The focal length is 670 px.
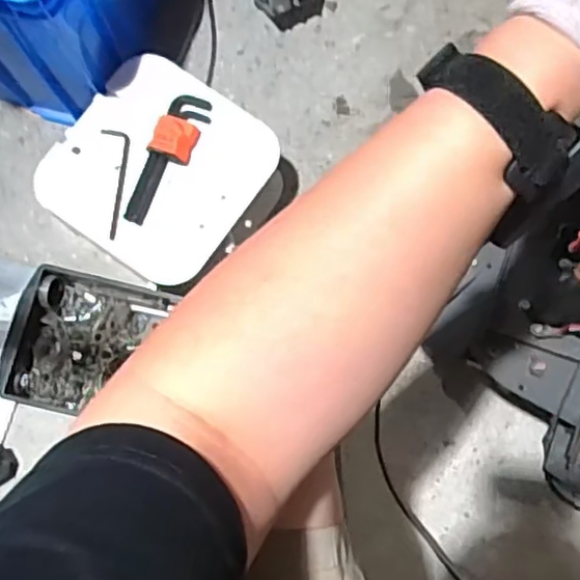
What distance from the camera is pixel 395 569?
82.7 centimetres

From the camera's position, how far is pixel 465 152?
0.277 m

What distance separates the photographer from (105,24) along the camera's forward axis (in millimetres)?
845

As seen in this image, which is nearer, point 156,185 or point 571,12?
point 571,12

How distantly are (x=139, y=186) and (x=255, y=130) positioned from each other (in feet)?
0.529

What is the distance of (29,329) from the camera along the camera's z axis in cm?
86.2

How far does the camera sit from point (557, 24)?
0.277 m

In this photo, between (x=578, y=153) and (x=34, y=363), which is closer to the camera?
(x=578, y=153)

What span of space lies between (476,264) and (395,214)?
503 mm

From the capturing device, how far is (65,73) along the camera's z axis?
0.878m

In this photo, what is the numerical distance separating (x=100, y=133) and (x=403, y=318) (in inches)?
26.24

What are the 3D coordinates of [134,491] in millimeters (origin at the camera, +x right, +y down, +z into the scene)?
(-53, 70, 230)

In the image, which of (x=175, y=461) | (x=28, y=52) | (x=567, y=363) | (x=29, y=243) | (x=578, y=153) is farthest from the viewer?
(x=29, y=243)

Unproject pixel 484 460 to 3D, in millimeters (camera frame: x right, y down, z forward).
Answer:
(257, 225, 855)

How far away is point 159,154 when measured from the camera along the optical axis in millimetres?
834

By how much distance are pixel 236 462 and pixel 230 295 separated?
7.0 cm

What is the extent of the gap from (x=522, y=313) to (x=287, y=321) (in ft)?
1.720

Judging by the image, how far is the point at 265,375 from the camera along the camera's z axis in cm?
26.3

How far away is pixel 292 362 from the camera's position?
264 mm

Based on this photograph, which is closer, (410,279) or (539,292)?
(410,279)

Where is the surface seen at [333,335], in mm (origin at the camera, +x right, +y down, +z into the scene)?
(18, 19, 269)

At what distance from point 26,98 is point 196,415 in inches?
33.30

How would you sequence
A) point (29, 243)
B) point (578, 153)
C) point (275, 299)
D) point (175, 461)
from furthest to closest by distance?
1. point (29, 243)
2. point (578, 153)
3. point (275, 299)
4. point (175, 461)
